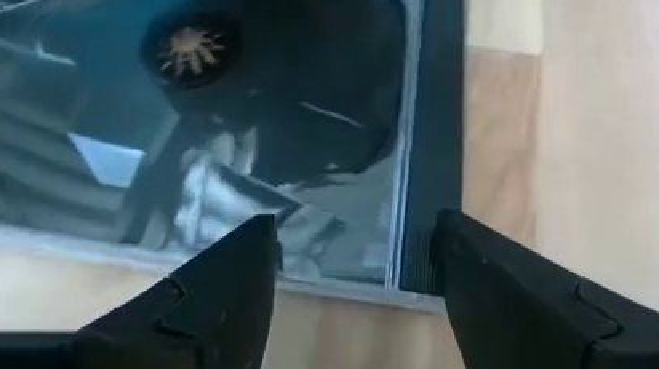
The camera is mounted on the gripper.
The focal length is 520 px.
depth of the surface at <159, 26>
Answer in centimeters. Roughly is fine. 14cm
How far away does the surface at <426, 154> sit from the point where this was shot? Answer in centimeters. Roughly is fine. 12cm
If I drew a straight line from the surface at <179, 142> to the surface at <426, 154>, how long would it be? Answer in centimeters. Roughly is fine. 6cm
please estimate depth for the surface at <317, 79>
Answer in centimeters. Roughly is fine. 13cm
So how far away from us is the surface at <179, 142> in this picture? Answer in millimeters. 124mm
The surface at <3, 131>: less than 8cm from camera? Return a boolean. False
